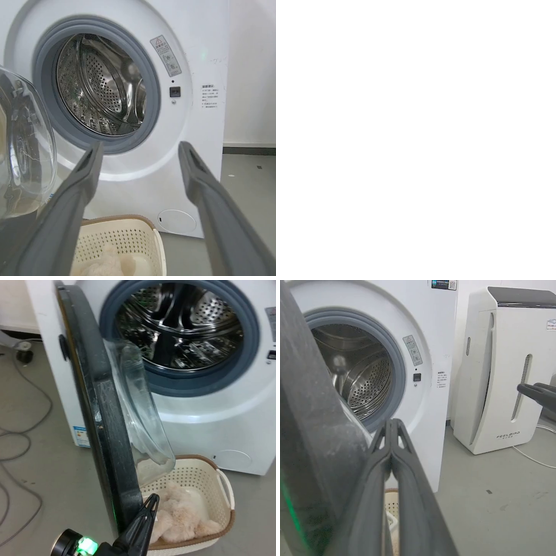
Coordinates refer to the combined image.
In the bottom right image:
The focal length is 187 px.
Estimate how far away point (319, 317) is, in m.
0.409
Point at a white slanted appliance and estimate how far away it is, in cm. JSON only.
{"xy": [509, 376], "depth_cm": 78.2}
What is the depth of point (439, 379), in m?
0.528
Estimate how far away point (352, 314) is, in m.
0.422
